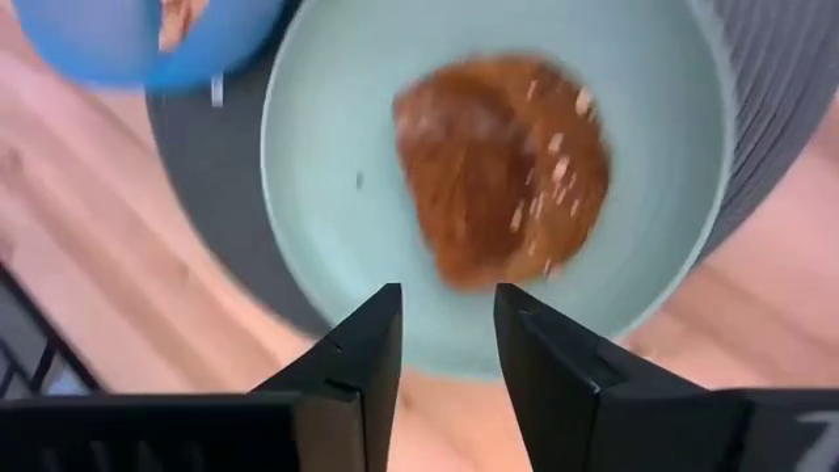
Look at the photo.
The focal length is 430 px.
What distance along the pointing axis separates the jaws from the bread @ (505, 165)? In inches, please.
3.5 in.
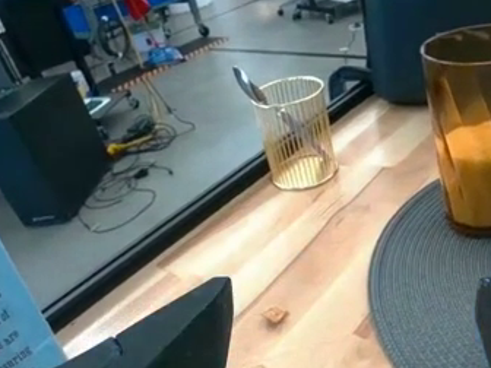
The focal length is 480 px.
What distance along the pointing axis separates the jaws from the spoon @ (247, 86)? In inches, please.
15.6 in.
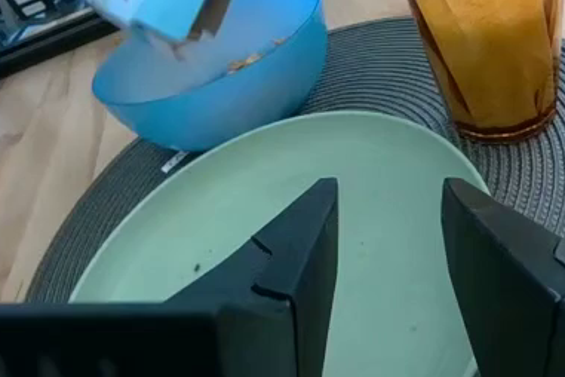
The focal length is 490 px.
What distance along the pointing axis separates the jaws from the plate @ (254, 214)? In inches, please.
5.3 in.
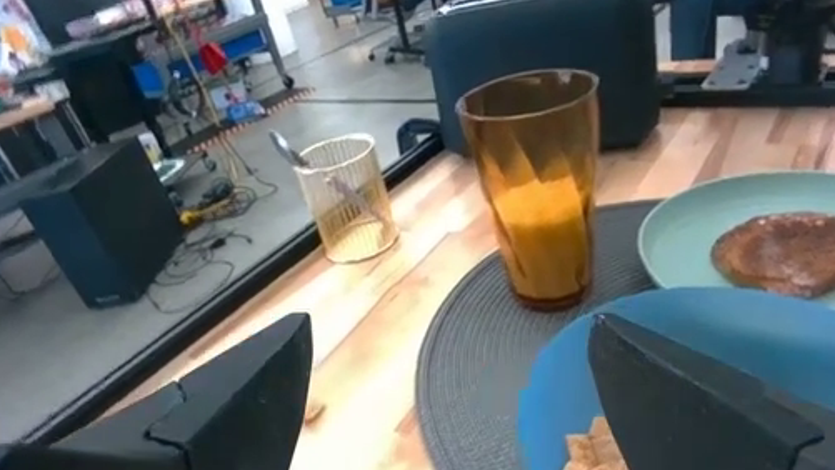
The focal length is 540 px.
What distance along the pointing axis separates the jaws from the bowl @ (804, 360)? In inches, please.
5.3 in.
